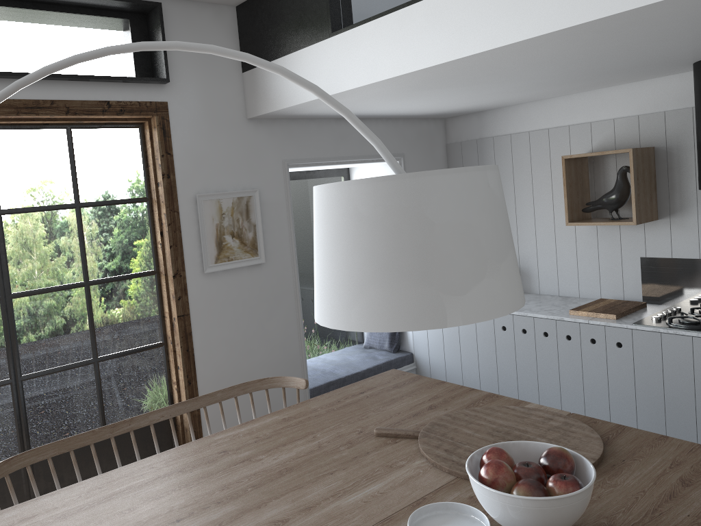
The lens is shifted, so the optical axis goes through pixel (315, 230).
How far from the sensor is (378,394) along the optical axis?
2.65 metres

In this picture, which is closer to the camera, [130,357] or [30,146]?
[30,146]

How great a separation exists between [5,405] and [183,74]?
203 cm

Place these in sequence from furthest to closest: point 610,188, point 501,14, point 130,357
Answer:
1. point 610,188
2. point 130,357
3. point 501,14

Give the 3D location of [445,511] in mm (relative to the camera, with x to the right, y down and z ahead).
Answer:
(361, 773, 1663)

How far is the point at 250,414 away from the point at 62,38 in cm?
245

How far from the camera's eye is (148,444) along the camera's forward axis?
140 inches

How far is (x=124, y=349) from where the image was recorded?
3.47 meters

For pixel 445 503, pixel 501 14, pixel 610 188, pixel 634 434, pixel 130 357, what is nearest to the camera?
pixel 445 503

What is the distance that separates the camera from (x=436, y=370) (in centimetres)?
458

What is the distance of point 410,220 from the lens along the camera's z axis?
3.65 ft

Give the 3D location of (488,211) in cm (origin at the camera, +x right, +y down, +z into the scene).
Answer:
(33, -4, 116)

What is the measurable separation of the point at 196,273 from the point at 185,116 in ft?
3.04

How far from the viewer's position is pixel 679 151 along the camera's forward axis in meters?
3.61

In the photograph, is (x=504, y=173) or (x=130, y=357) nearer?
(x=130, y=357)

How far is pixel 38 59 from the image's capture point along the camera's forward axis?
317 centimetres

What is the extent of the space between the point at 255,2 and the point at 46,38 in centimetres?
118

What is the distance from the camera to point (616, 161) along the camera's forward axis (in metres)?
3.92

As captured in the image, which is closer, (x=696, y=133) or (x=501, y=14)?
(x=501, y=14)

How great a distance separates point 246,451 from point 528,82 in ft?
8.08

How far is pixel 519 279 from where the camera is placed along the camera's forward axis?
48.0 inches

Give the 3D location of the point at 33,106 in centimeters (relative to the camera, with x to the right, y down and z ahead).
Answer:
(-142, -62, 304)

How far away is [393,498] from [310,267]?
315cm
